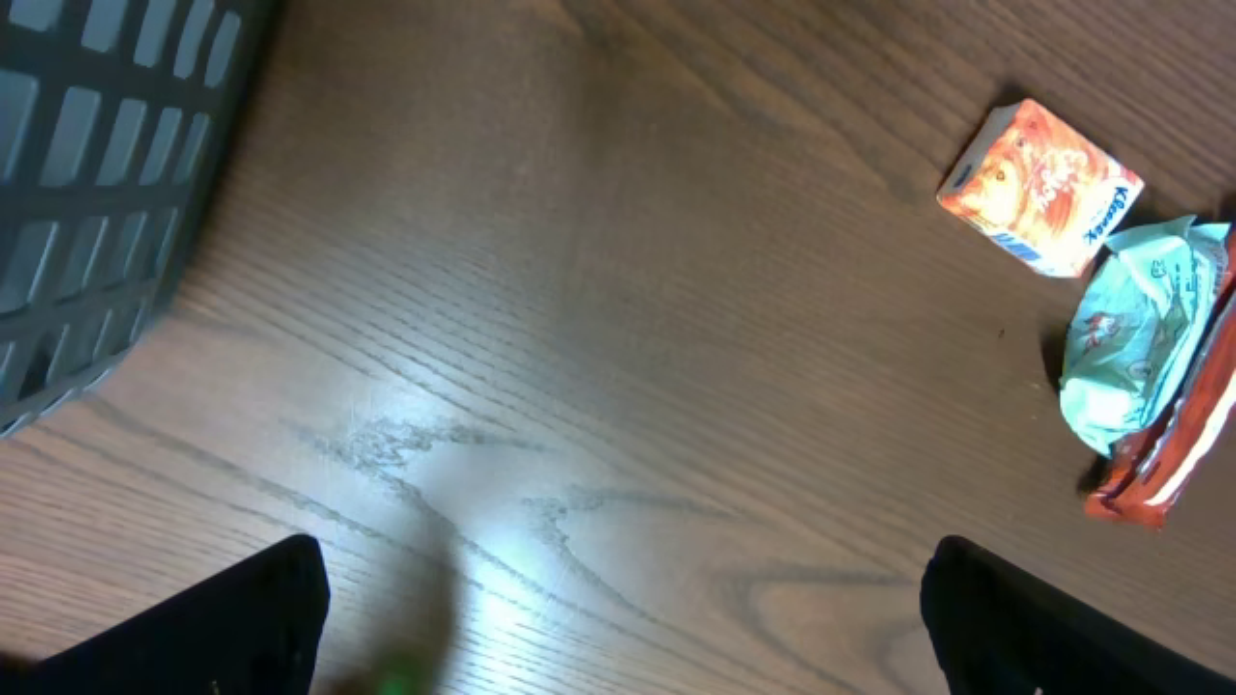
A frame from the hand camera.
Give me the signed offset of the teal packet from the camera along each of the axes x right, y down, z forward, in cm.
(25.8, -2.8, 30.3)

